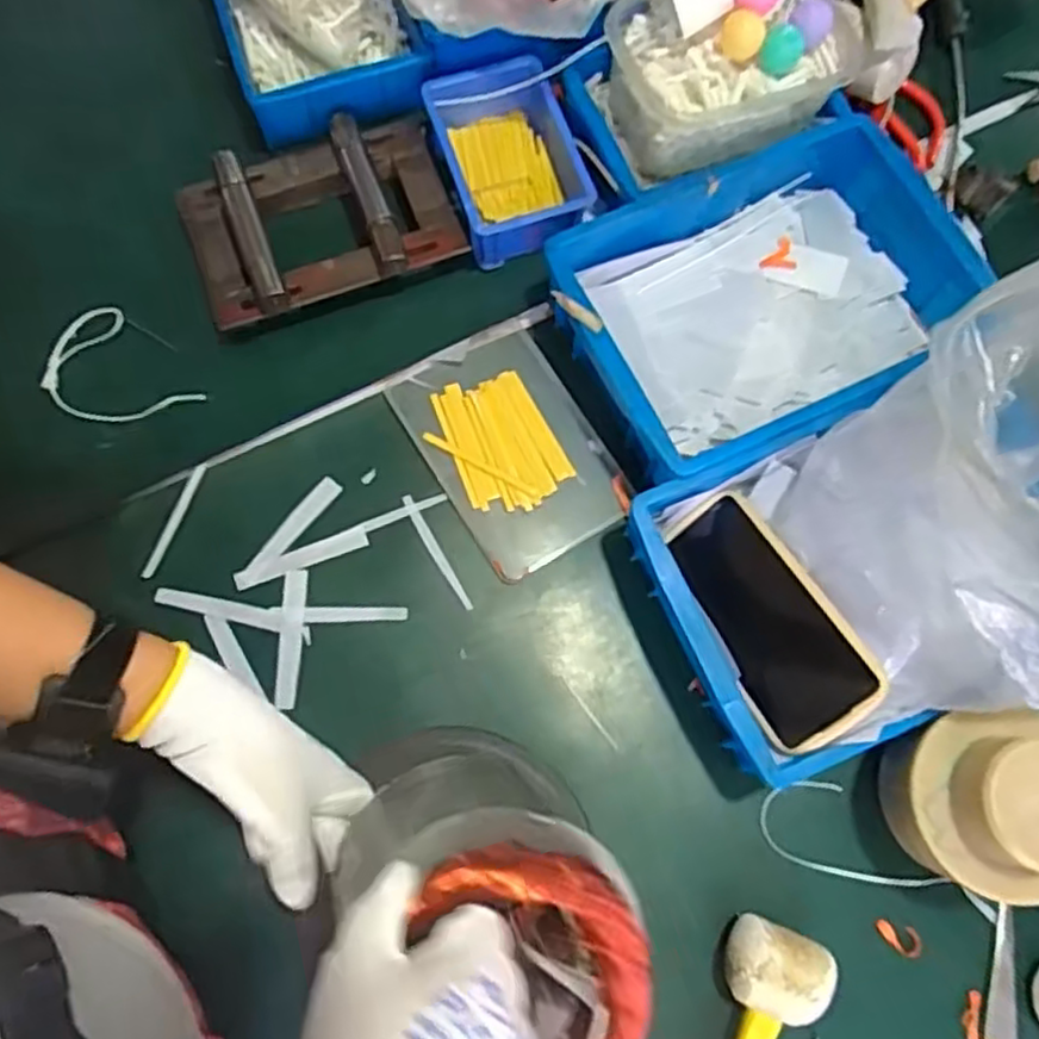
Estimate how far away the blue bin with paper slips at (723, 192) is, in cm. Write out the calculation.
Edge pixels: (594, 371), (952, 214)
True size ≈ 28.9 cm
Size in pixels = √((952 − 594)² + (371 − 214)²) = 391 px
Focal length ≈ 830 px
Distance from the camera = focal length × true size ÷ size in pixels = 830 × 28.9 ÷ 391 = 61.3 cm
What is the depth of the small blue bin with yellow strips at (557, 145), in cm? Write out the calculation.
Edge pixels: (477, 69), (539, 250)
True size ≈ 14.9 cm
Size in pixels = √((539 − 477)² + (250 − 69)²) = 191 px
Distance from the camera = focal length × true size ÷ size in pixels = 830 × 14.9 ÷ 191 = 64.7 cm
